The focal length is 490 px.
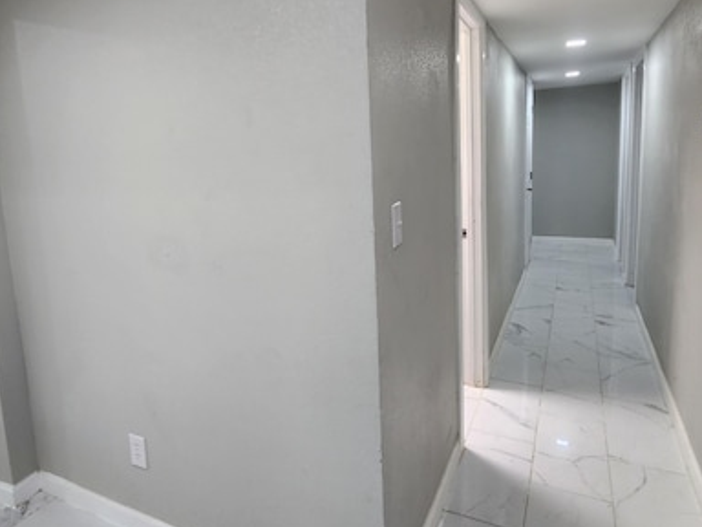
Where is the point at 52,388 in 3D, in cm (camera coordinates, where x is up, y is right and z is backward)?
(-52, -128, -207)

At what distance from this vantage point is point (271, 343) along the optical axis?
1.53 m

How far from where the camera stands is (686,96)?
8.22 ft

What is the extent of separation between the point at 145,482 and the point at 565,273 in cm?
483

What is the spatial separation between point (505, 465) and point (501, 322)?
5.21 ft

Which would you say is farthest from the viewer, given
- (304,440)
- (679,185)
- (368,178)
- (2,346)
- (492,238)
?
(492,238)

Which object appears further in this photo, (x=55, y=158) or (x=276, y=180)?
(x=55, y=158)

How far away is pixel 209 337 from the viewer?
5.35 ft

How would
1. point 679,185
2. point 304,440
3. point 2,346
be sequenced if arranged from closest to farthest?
point 304,440 → point 2,346 → point 679,185

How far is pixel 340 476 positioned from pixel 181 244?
87 centimetres

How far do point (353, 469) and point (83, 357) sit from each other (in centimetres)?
118

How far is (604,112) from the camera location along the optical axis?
657cm

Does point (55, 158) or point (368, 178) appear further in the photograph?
point (55, 158)

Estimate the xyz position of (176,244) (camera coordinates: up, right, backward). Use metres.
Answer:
(0.07, -0.59, -1.61)

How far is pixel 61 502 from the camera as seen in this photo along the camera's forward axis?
7.11ft

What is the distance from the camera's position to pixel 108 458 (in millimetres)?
2006

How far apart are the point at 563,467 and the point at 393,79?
6.37 feet

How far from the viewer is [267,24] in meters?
1.29

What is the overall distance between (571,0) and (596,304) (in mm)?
2825

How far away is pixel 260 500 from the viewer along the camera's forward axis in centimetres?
169

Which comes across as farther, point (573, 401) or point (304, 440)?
point (573, 401)

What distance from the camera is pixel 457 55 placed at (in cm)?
219

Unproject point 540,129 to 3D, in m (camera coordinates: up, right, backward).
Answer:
(1.90, 2.59, -6.92)
